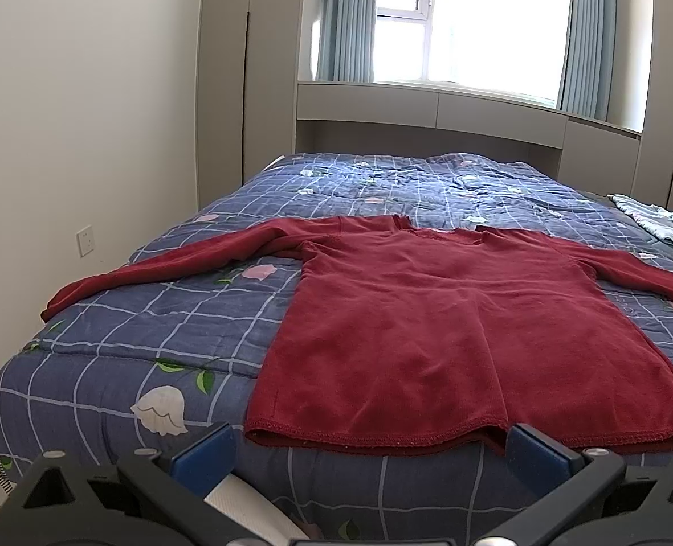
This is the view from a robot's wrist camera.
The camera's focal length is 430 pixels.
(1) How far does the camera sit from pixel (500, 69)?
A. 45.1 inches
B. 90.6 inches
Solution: B
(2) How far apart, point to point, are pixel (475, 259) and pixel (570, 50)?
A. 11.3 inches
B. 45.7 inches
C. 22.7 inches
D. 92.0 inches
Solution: D
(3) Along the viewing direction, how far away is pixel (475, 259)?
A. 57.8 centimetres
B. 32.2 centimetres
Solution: A
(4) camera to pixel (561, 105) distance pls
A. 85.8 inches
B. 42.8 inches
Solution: A
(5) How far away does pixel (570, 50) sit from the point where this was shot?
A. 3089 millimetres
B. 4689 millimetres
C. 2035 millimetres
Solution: C
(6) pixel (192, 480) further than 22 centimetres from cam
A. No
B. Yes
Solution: A
